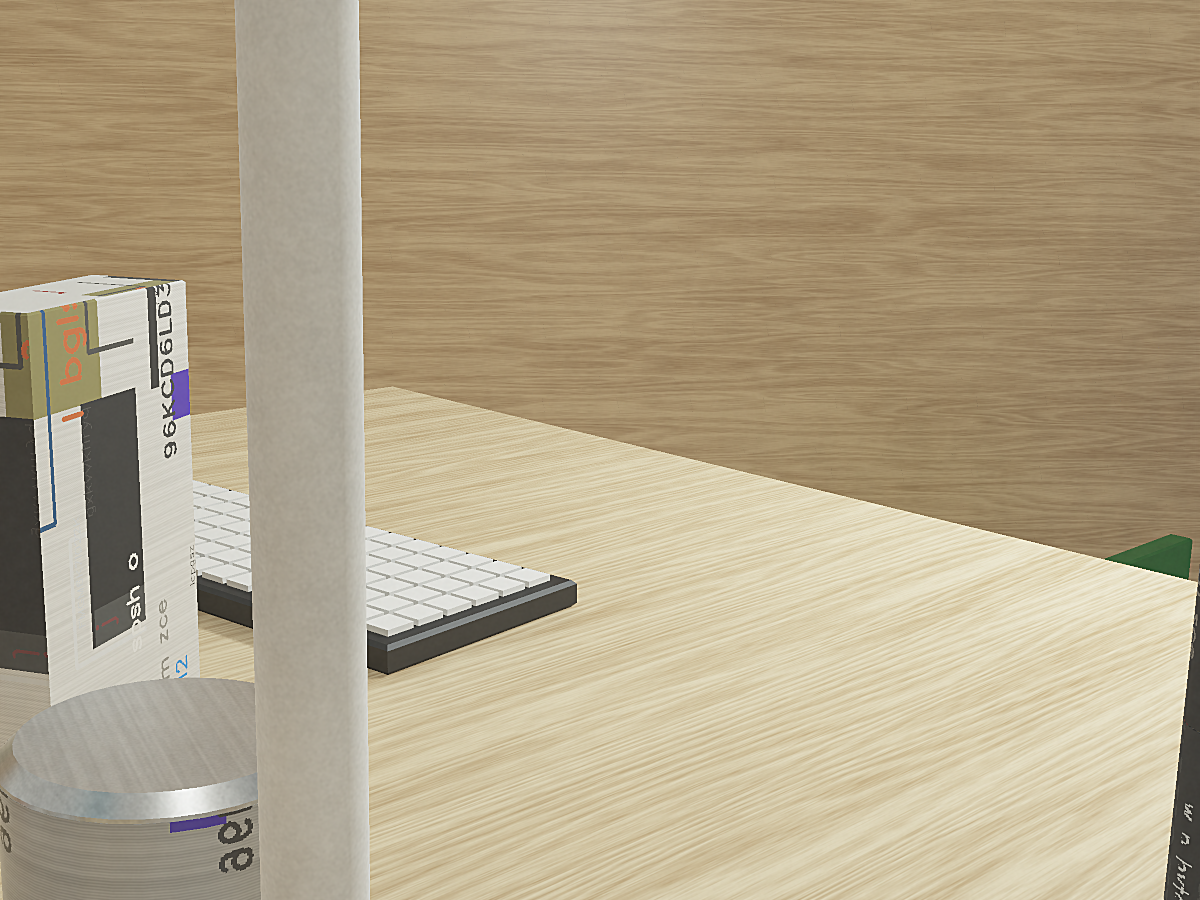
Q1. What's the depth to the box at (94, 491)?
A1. About 21.4 in from the camera.

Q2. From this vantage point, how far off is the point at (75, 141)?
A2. The point at (75, 141) sits about 120.2 in away.

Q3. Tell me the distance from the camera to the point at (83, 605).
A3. Maybe 21.3 in.

